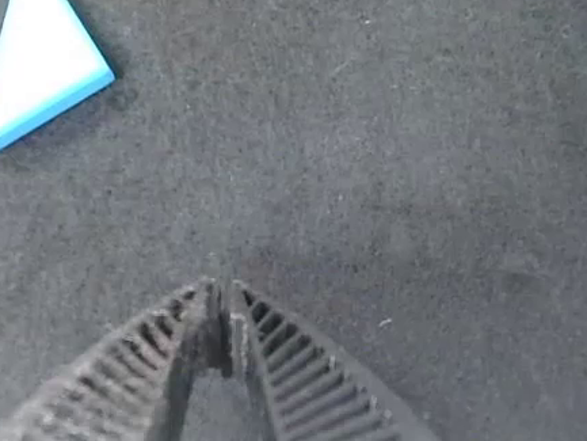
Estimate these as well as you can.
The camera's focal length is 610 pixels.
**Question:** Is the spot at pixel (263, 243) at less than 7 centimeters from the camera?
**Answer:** no

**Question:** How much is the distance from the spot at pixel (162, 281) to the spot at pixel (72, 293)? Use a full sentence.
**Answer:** Measured in 3D, the distance from the spot at pixel (162, 281) to the spot at pixel (72, 293) is 1.9 centimeters.

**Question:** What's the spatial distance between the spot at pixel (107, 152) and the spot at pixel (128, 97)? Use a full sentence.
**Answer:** The Euclidean distance from the spot at pixel (107, 152) to the spot at pixel (128, 97) measures 1.3 centimeters.

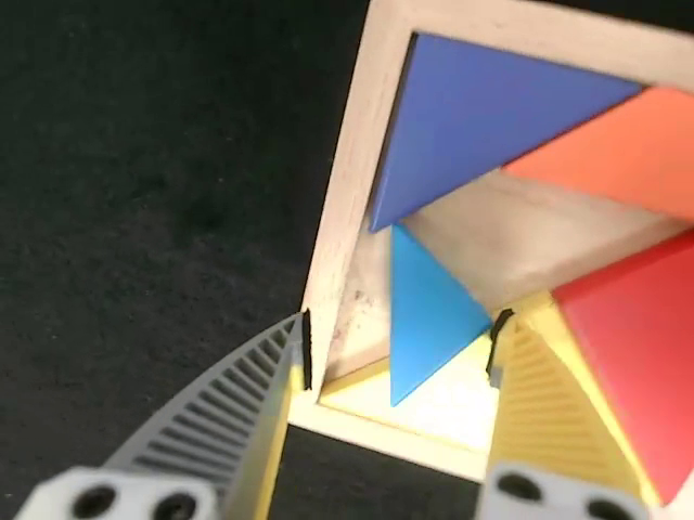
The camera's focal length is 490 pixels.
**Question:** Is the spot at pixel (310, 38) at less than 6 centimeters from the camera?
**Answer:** no

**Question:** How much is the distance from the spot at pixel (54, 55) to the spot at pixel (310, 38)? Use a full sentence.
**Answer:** Measured in 3D, the distance from the spot at pixel (54, 55) to the spot at pixel (310, 38) is 7.3 centimeters.

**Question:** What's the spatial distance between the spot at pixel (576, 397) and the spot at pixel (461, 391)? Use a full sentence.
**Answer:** The Euclidean distance from the spot at pixel (576, 397) to the spot at pixel (461, 391) measures 4.5 centimeters.

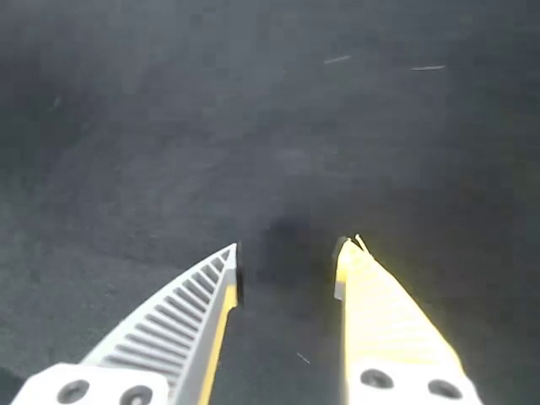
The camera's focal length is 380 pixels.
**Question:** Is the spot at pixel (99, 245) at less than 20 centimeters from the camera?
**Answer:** yes

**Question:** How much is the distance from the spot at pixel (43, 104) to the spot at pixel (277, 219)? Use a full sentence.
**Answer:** Measured in 3D, the distance from the spot at pixel (43, 104) to the spot at pixel (277, 219) is 9.4 centimeters.

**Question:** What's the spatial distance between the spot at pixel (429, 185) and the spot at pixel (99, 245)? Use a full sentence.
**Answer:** The Euclidean distance from the spot at pixel (429, 185) to the spot at pixel (99, 245) measures 12.8 centimeters.

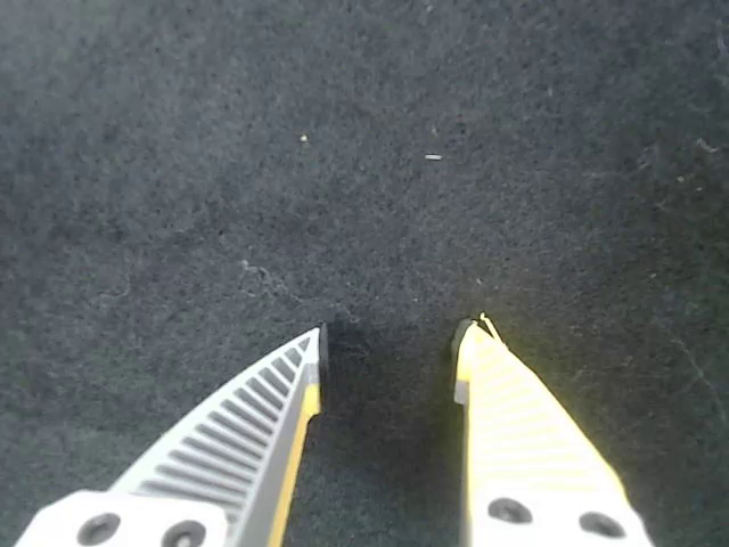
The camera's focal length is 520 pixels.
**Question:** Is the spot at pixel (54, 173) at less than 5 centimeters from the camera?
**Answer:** no

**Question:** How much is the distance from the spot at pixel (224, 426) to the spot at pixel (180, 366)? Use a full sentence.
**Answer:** Measured in 3D, the distance from the spot at pixel (224, 426) to the spot at pixel (180, 366) is 3.4 centimeters.

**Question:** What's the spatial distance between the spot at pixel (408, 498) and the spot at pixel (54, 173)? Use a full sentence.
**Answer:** The Euclidean distance from the spot at pixel (408, 498) to the spot at pixel (54, 173) measures 10.9 centimeters.

